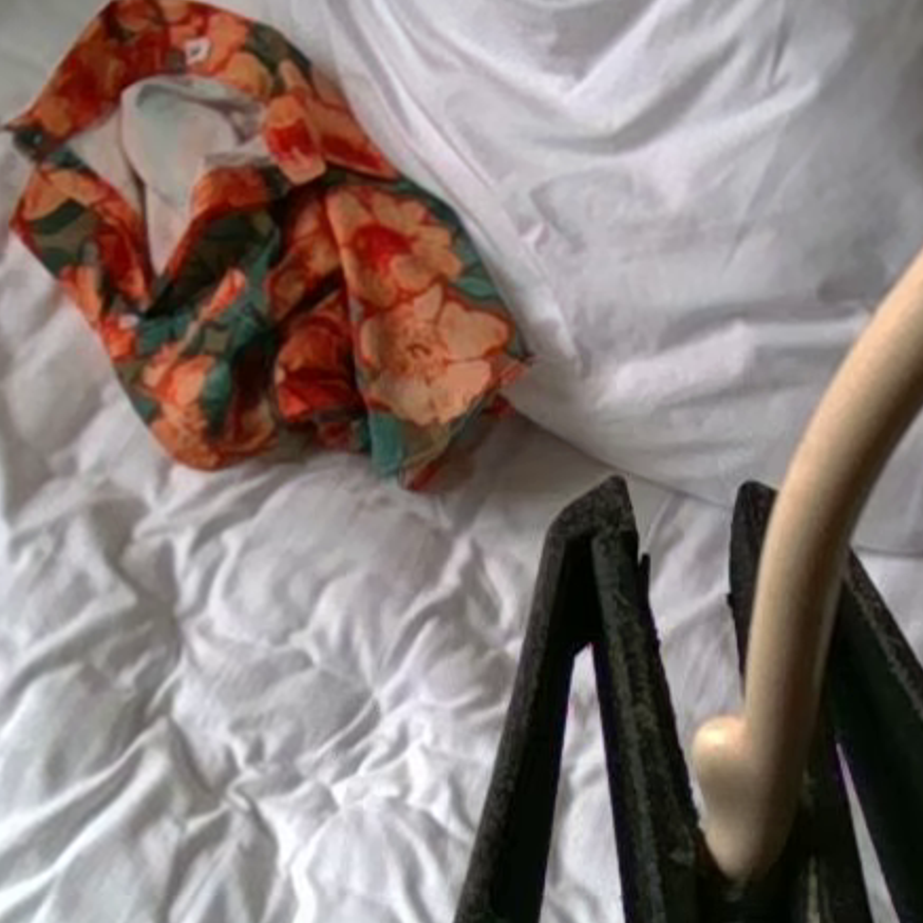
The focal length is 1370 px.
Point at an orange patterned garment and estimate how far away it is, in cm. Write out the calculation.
Location: (315, 328)
Endpoints: (120, 377), (372, 146)
Size in pixels = √((372 - 120)² + (377 - 146)²) = 342 px
True size ≈ 22.3 cm
Distance = focal length × true size / size in pixels = 1370 × 22.3 / 342 = 89.3 cm
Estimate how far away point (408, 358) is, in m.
0.83
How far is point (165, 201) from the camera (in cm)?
91.6
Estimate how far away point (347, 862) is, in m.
0.73
